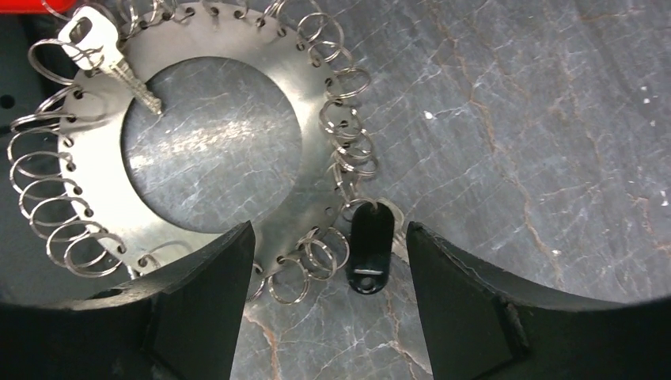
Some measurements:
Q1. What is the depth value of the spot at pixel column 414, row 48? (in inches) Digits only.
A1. 7.1

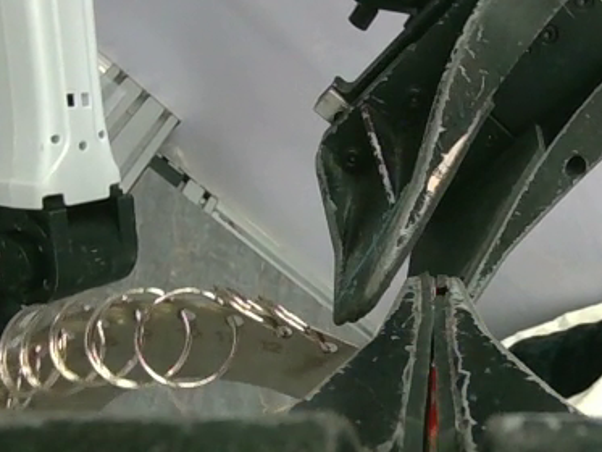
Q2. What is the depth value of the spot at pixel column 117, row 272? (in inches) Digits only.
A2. 20.2

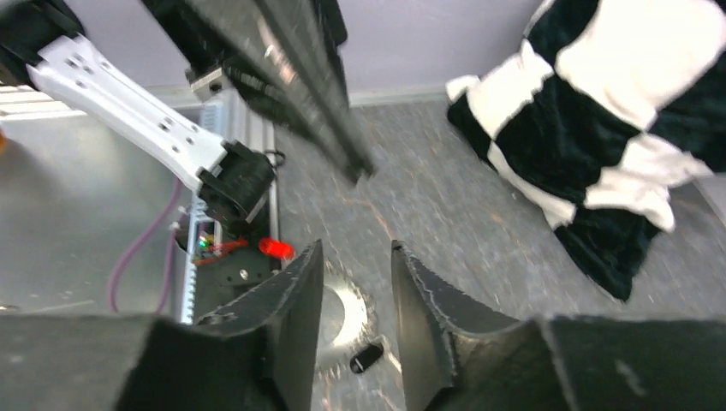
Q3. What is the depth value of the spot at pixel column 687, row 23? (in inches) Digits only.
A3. 15.9

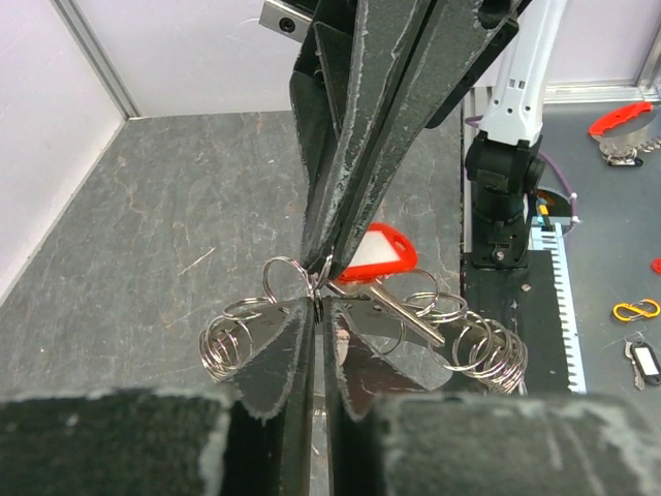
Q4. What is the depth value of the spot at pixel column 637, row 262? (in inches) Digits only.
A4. 22.1

